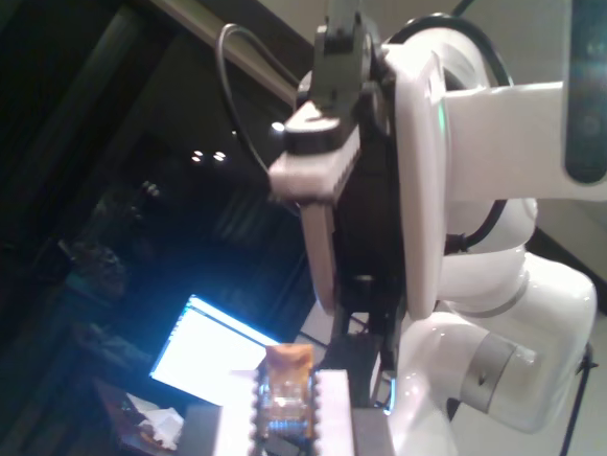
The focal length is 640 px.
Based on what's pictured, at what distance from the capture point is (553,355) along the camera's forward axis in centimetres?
52.2

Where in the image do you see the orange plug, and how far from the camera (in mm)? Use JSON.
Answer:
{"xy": [283, 392], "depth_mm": 127}

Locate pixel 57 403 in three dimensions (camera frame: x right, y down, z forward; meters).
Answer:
(-0.966, 0.689, 2.514)

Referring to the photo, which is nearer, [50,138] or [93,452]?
[93,452]

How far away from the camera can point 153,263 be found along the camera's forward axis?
305.6cm

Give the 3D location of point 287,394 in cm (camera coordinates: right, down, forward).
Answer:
(-0.3, 3.3, 12.6)

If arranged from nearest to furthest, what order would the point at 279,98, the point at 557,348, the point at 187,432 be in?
1. the point at 187,432
2. the point at 557,348
3. the point at 279,98

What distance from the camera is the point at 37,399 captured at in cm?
278.3

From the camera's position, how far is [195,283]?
3141 mm

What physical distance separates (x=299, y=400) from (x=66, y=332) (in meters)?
2.99

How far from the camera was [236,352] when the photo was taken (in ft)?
7.32

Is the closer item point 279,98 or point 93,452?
point 93,452

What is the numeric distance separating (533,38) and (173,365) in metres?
1.76

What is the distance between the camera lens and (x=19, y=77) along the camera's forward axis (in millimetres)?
2826

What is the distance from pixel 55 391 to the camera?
282.7 centimetres

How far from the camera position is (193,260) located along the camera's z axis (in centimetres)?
313.5

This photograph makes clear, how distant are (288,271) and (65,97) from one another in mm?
1361

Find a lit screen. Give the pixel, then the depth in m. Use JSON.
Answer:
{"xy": [211, 354], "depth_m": 2.196}

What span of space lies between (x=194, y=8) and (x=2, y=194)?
118.3cm
